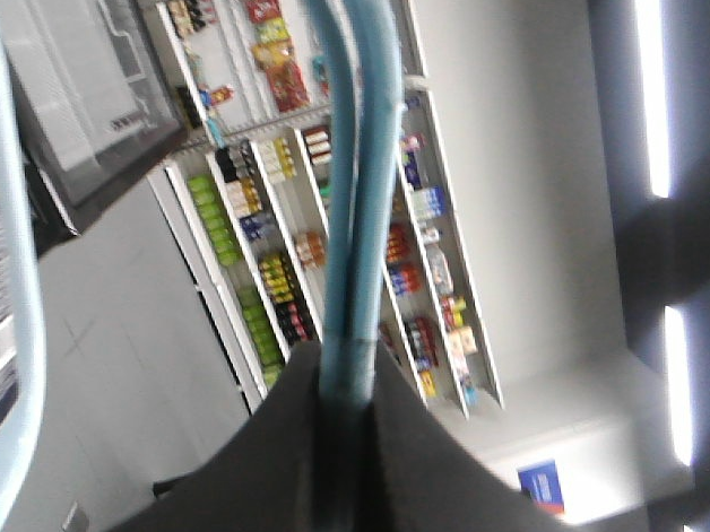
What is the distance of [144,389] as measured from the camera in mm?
2677

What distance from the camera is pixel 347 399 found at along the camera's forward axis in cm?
9.6

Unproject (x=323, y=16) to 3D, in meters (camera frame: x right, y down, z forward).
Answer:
(-0.005, -0.040, 0.089)

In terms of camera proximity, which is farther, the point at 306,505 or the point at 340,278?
the point at 340,278

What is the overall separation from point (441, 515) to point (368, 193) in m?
0.048

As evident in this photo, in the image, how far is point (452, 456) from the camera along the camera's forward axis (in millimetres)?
79

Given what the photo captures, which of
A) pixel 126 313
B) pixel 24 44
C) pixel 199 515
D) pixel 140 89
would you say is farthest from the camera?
pixel 126 313

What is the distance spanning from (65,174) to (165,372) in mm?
2355

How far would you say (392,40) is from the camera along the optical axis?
3.35 inches

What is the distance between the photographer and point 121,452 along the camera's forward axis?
2.333 meters

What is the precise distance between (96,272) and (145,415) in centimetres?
69.6

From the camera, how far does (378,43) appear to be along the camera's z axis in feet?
0.272

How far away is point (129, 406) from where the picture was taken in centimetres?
250.6

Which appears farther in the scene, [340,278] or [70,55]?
[70,55]

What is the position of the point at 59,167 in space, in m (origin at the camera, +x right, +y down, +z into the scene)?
(-0.415, -0.138, 0.774)

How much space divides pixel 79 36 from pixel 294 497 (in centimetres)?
115.4

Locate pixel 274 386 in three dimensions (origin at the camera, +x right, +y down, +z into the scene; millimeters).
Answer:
(-14, 21, 97)

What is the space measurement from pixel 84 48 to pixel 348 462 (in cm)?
112.7

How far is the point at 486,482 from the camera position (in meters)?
0.072

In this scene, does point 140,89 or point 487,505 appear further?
point 140,89

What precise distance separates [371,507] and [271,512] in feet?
0.074

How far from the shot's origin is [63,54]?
0.923 m

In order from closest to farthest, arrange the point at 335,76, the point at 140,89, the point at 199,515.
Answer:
1. the point at 199,515
2. the point at 335,76
3. the point at 140,89
